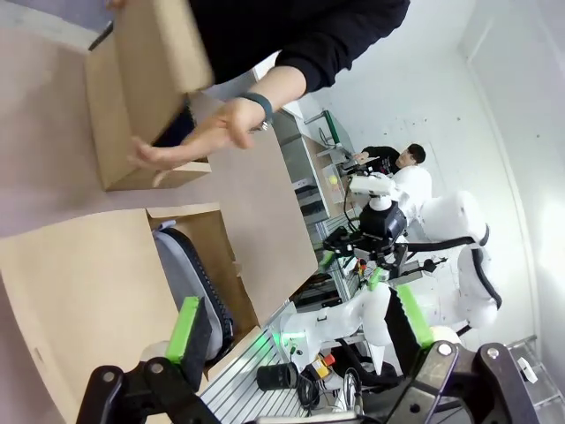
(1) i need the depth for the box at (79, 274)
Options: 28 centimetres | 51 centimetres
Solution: 28 centimetres
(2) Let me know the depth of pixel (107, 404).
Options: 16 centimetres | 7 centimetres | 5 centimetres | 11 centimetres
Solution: 7 centimetres
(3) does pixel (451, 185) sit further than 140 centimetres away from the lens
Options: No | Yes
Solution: Yes
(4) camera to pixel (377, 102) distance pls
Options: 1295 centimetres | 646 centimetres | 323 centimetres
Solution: 323 centimetres
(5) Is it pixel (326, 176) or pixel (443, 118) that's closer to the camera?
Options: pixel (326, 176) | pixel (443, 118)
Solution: pixel (326, 176)
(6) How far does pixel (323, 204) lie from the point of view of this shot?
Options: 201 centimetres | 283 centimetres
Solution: 201 centimetres
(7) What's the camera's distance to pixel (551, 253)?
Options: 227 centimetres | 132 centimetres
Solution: 227 centimetres
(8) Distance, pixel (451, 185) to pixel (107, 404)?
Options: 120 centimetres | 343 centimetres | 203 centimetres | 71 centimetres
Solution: 343 centimetres
